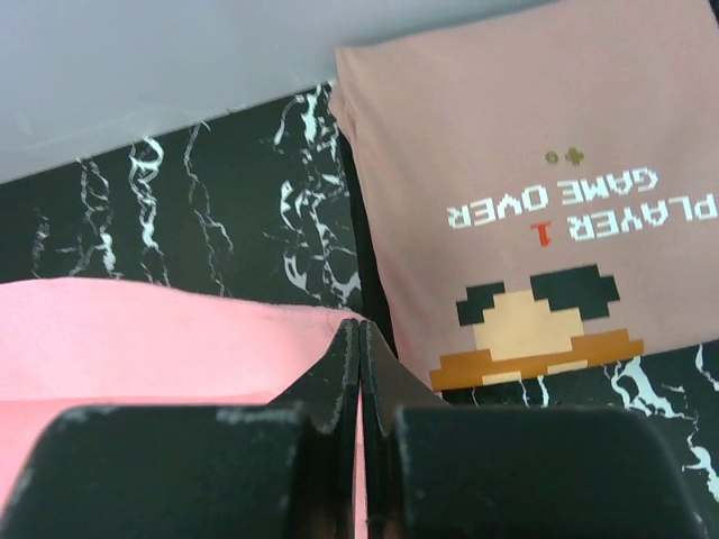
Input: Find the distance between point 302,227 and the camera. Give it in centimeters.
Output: 29.9 centimeters
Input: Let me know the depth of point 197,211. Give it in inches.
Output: 12.4 inches
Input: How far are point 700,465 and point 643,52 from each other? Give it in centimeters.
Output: 23.4 centimeters
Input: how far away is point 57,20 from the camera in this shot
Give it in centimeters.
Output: 23.1 centimeters
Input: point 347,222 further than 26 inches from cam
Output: No
